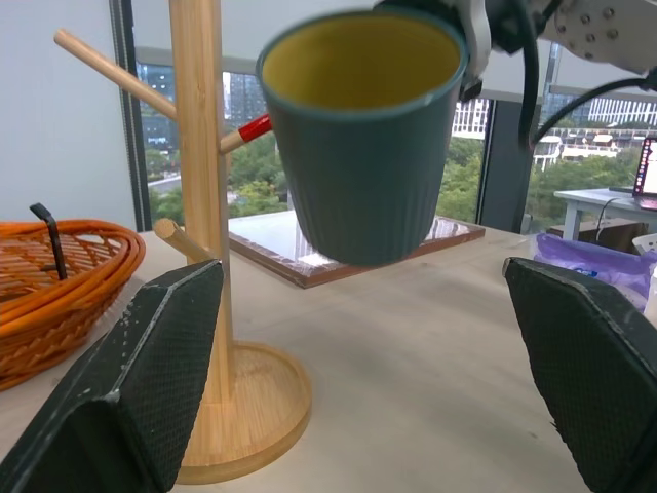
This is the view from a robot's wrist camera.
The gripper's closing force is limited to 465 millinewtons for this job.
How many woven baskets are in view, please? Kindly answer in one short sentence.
There is one woven basket in view.
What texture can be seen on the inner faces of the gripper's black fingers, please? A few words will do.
A fine, mesh-like texture
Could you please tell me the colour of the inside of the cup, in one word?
Yellow
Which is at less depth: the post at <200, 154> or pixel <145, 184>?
the post at <200, 154>
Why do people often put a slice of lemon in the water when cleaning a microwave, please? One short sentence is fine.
The lemony steam helps loosen grime and freshen the smell.
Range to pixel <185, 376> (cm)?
7.5 cm
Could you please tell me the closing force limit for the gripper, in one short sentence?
The gripper's closing force is limited to 465 millinewtons.
